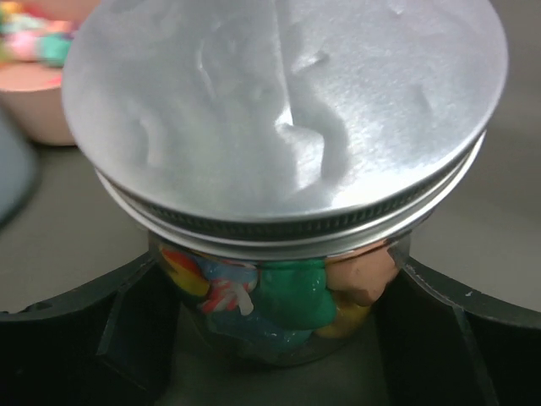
the spot at <69, 34> vs the spot at <193, 97> closest:
the spot at <193, 97>
nearer item, the spot at <282, 63> vs the spot at <423, 276>:
the spot at <282, 63>
depth to the spot at <391, 110>:
6 centimetres
the spot at <415, 146> camera depth:
6 centimetres
range to the spot at <257, 229>:
6 centimetres
straight-line distance the spot at <391, 110> to the spot at <69, 34>:
23 centimetres
